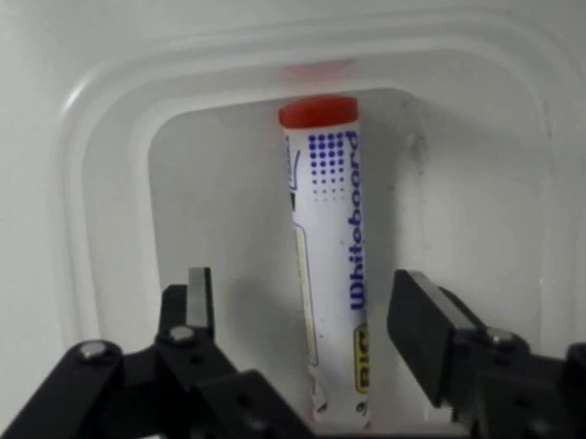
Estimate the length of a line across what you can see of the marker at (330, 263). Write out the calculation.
Physical size ≈ 1.8 cm
Edges: (298, 265), (364, 262)
Size in pixels = √((364 − 298)² + (265 − 262)²) = 66 px
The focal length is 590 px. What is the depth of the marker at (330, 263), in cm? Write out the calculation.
Depth = focal length × physical size / size in pixels = 590 × 1.8 / 66 = 16.1 cm
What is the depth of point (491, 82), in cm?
16.8
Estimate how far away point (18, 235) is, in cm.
18.2
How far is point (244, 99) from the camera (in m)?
0.170
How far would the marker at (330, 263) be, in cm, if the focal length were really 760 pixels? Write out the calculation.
Depth = focal length × physical size / size in pixels = 760 × 1.8 / 66 = 20.7 cm
